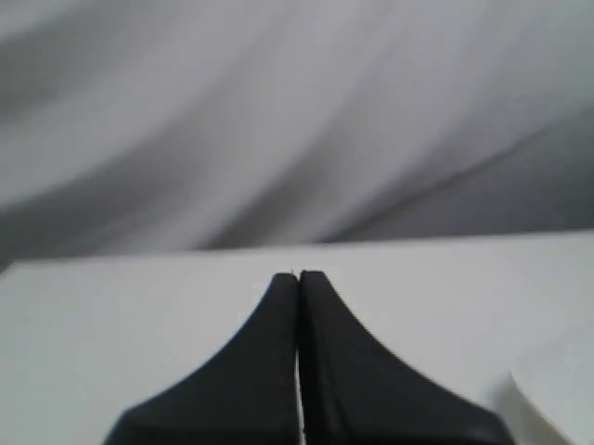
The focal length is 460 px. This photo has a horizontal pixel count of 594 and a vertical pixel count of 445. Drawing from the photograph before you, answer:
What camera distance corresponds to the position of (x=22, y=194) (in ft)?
2.686

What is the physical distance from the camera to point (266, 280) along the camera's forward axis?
65.6cm

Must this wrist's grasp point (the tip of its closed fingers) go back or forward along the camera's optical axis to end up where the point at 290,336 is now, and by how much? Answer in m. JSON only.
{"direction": "back", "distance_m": 0.035}

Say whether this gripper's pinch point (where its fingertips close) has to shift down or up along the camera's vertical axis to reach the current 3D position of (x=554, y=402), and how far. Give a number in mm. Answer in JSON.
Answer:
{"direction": "down", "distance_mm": 134}

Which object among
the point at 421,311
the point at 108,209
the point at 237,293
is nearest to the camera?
the point at 421,311

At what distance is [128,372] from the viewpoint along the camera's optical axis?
0.488 metres

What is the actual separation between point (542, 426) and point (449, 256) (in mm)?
324

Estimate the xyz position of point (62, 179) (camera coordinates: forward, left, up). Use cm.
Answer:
(81.6, 41.2, 4.0)

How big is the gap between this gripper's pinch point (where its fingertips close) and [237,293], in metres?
0.524

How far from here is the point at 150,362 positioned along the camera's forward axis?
1.646ft

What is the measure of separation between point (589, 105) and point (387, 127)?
33.5 cm

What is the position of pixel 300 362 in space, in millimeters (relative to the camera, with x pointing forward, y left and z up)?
(106, -1, -37)

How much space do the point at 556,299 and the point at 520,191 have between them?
34.3cm

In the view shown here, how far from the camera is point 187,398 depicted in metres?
0.062

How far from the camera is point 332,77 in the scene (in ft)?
2.536

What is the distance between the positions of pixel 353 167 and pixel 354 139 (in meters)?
0.052

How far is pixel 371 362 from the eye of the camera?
7.4 cm

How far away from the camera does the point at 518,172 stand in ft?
2.701

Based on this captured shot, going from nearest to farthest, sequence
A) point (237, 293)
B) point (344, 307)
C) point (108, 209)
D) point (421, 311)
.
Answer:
point (344, 307)
point (421, 311)
point (237, 293)
point (108, 209)

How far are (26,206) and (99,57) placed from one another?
30.4 centimetres

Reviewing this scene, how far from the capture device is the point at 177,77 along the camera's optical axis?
0.766m

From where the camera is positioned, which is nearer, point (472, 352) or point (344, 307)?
point (344, 307)

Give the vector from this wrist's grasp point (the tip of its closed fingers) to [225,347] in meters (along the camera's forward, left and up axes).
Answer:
(-0.041, 0.013, 0.007)

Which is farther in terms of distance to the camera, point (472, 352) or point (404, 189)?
point (404, 189)

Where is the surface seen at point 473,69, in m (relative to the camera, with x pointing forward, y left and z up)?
(0.764, -0.296, 0.221)

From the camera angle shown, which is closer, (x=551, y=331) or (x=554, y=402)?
(x=554, y=402)

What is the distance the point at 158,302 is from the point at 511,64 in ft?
2.187
